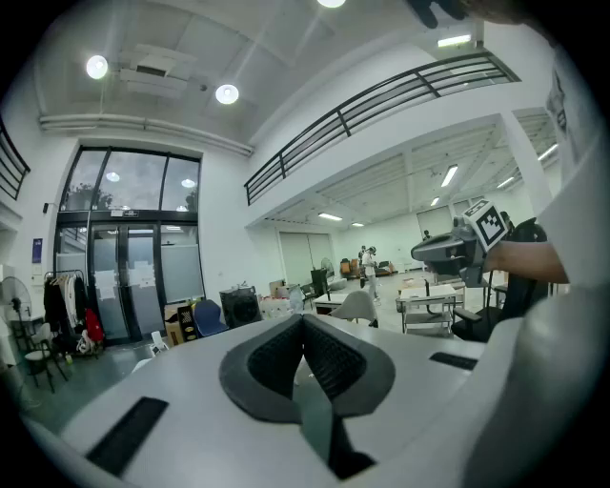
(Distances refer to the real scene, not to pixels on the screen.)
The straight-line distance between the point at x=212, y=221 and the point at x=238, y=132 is 10.6 ft.
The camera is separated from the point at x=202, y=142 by 10.0 ft.
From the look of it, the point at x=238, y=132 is 12.5 ft from the camera.
